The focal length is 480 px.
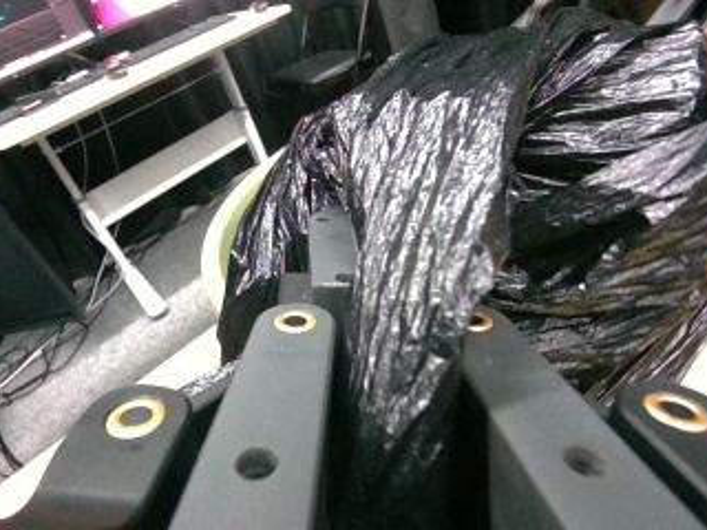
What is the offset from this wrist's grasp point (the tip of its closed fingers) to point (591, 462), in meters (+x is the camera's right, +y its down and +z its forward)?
(0.029, 0.027, -0.052)

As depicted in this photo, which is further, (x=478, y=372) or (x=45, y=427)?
(x=45, y=427)

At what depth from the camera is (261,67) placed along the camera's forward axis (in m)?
2.134

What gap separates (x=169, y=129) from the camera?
2.010 meters

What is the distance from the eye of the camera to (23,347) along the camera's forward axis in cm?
173.3

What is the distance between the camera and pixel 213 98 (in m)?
2.076

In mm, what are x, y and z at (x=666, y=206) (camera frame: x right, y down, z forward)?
(67, -13, 106)

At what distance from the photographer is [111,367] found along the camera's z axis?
1.529 metres

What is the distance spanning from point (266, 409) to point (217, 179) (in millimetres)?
2402

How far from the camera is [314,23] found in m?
2.135

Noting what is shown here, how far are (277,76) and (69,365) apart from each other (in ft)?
4.660

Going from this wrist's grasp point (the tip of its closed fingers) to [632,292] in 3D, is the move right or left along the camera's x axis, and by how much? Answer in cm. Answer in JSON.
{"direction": "right", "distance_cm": 6.1}

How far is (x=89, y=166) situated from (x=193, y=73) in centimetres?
57.2

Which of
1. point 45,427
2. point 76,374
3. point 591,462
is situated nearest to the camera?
point 591,462

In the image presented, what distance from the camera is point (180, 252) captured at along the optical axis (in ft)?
6.594

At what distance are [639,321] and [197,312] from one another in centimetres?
166.7

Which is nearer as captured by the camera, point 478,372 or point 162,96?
point 478,372

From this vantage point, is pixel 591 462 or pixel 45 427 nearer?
pixel 591 462

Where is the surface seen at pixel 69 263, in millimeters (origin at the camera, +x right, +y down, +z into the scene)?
(-1207, -4, 1960)

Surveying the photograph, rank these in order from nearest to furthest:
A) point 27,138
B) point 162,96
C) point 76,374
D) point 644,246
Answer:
point 644,246 → point 27,138 → point 76,374 → point 162,96

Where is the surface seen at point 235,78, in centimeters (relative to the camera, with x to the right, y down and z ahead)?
(-52.0, -81.9, 207.2)

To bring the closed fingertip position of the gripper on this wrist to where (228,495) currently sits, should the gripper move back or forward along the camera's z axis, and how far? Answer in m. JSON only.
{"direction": "back", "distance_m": 0.059}

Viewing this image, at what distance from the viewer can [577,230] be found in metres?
0.109

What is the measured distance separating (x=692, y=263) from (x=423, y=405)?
0.076m

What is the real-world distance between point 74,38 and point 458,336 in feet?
6.441

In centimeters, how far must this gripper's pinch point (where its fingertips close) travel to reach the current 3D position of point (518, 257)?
3.9

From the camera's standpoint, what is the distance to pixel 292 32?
2.159 meters
